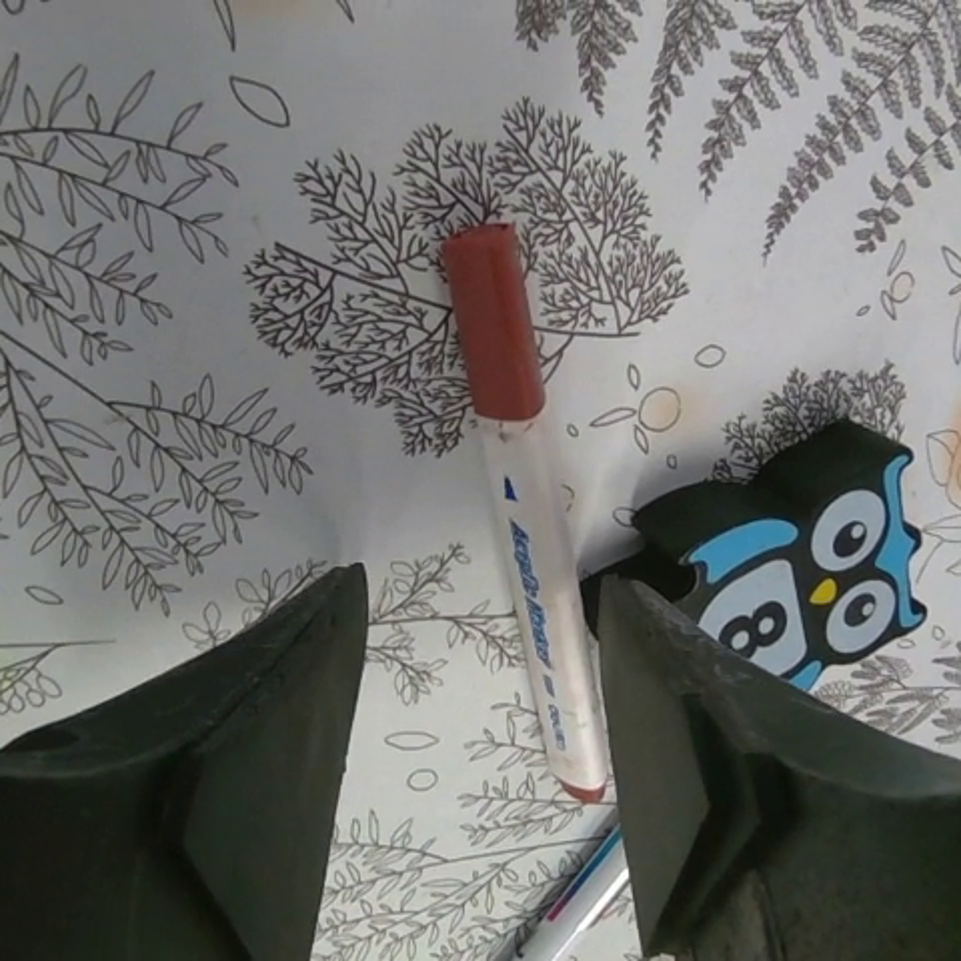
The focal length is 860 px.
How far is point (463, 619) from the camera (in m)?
0.168
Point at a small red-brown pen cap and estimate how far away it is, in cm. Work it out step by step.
Location: (481, 251)
Opposite edges: (475, 229), (513, 419)
Apparent size = √((513 - 475)² + (419 - 229)²) = 194 px
Real size ≈ 3.1 cm
Distance from the camera = focal length × real size / apparent size = 860 × 3.1 / 194 = 13.7 cm
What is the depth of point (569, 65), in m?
0.133
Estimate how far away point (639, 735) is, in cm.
10.8
